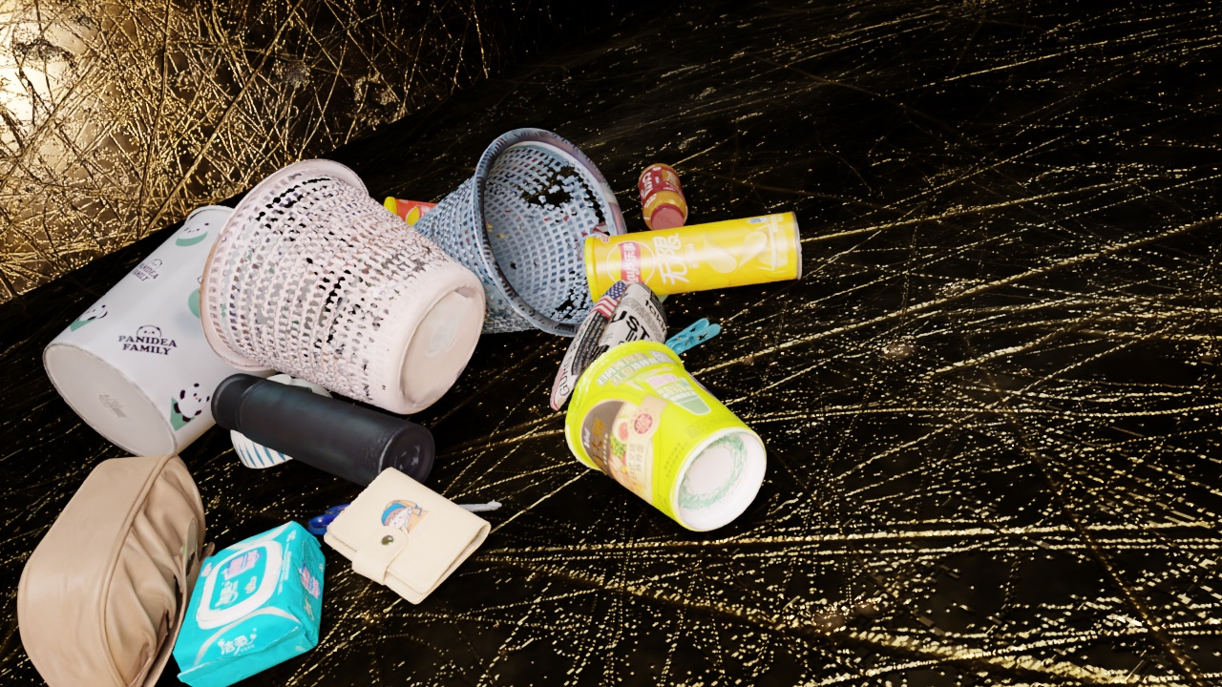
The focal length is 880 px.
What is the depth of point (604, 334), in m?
0.78
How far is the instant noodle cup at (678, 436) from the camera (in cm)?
63.1
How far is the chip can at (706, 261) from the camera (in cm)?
89.3
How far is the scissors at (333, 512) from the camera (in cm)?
72.9
